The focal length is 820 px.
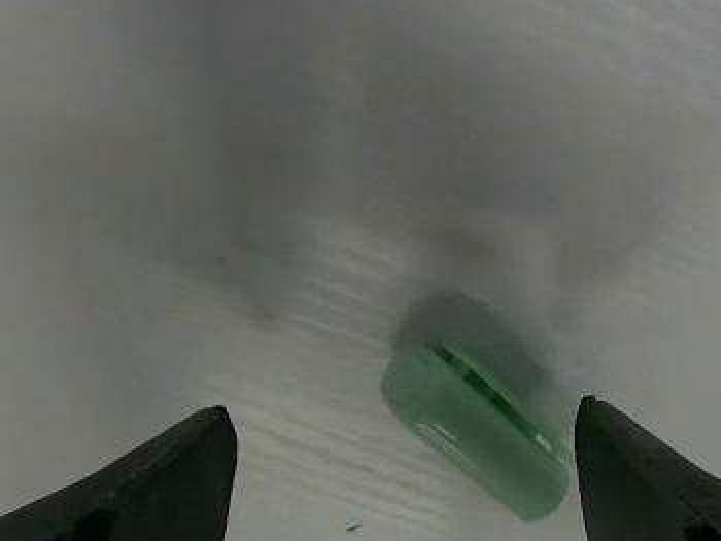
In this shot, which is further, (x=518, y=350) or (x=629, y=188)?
(x=518, y=350)

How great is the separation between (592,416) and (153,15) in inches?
3.79

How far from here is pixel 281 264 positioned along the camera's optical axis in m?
0.159

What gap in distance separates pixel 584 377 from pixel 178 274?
0.279 feet

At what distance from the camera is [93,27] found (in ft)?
0.446

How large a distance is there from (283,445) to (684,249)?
10.0 cm

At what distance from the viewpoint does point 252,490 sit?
20.2 cm

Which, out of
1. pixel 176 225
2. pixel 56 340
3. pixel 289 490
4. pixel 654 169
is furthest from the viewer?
pixel 289 490

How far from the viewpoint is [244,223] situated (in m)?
0.154

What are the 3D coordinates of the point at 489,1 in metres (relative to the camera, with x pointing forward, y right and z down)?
(0.124, 0.020, -0.041)

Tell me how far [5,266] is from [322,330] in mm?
64

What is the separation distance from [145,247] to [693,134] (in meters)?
0.102

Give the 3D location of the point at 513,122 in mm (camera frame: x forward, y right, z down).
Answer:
(135, 26, -25)

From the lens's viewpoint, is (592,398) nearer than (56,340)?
Yes

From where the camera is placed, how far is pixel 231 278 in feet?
0.534

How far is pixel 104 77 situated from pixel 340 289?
56 millimetres

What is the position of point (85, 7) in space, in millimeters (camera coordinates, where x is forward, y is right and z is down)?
(134, -43, -41)

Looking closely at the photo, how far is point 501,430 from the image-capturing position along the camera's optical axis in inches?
6.03

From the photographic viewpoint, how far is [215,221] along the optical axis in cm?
15.5

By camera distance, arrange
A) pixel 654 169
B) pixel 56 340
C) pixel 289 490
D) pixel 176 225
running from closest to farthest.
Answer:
pixel 654 169 → pixel 176 225 → pixel 56 340 → pixel 289 490

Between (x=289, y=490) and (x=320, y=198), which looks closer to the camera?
(x=320, y=198)

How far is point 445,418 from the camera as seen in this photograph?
0.495 feet

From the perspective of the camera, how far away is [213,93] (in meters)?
0.140
